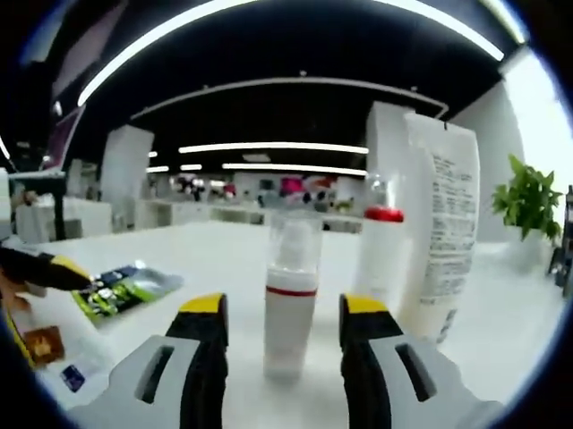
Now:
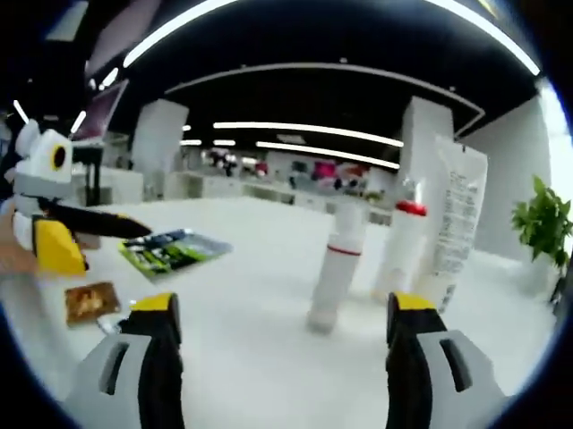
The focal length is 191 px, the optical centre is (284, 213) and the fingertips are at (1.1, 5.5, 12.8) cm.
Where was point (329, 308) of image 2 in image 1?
[288, 354]
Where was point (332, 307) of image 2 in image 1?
[293, 352]
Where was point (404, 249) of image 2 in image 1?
[381, 263]
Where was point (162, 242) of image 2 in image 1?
[111, 280]
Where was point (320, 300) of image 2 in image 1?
[274, 343]
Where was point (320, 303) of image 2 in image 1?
[276, 347]
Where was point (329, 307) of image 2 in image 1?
[289, 352]
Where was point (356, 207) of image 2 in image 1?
[306, 225]
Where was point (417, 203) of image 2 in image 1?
[390, 207]
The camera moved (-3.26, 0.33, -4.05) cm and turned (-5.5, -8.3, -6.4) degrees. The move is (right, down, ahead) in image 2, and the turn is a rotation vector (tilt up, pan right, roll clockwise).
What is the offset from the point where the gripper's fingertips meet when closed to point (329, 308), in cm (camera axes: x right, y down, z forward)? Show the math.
In image 1: (288, 354)
Lens distortion: too large to triangulate
Depth by eye ≈ 13.8 cm
Right of the camera ≈ 3.6 cm
Down from the camera ≈ 7.7 cm
From the fingertips = (right, down, depth) − fingertips = (3.6, 7.7, 13.8) − (1.1, 5.5, 12.8) = (2.5, 2.2, 1.0) cm
Is that point where the fingertips would close? no
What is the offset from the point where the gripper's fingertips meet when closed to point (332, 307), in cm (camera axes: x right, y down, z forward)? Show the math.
In image 1: (293, 352)
Lens distortion: too large to triangulate
Depth by eye ≈ 13.8 cm
Right of the camera ≈ 3.9 cm
Down from the camera ≈ 7.7 cm
From the fingertips = (right, down, depth) − fingertips = (3.9, 7.7, 13.8) − (1.1, 5.5, 12.8) = (2.8, 2.2, 1.0) cm
Is that point where the fingertips would close? no
